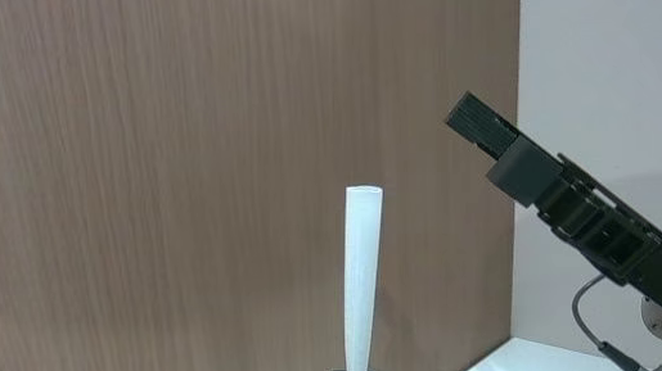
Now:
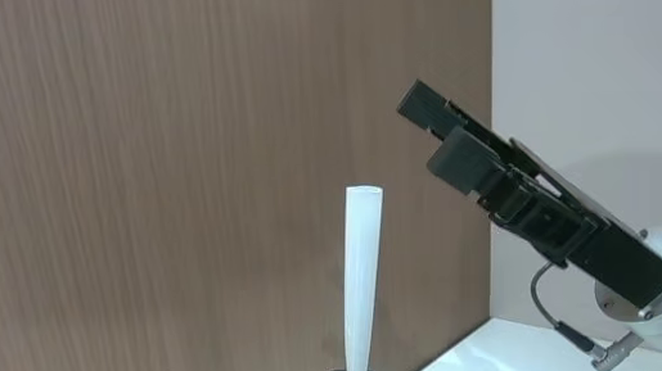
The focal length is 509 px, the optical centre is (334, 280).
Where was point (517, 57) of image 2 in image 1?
[547, 73]
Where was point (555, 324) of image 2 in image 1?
[599, 344]
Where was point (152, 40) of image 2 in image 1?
[191, 48]
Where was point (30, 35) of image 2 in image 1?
[74, 40]
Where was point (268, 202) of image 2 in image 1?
[298, 212]
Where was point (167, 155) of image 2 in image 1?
[202, 163]
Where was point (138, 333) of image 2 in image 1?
[165, 341]
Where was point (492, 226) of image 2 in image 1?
[523, 242]
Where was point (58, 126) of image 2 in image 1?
[97, 131]
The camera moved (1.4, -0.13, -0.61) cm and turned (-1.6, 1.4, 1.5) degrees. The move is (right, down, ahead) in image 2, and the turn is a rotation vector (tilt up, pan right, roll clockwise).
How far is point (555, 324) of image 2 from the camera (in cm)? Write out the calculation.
Match in image 1: (599, 344)
Lens distortion: small
Without the rotation = (599, 344) rotated by (1.6, -1.4, -1.5) degrees = (584, 322)
Disparity in x = 584 - 555 = 29 px
Pixels from centre = 584 - 334 = 250 px
Depth = (focal length * move right - pixels from centre * move ahead) / disparity = (509 * 1.4 - 250 * (-0.61)) / 29 = (712.6 - (-152.5)) / 29 = 865.1 / 29 = 29.8 cm
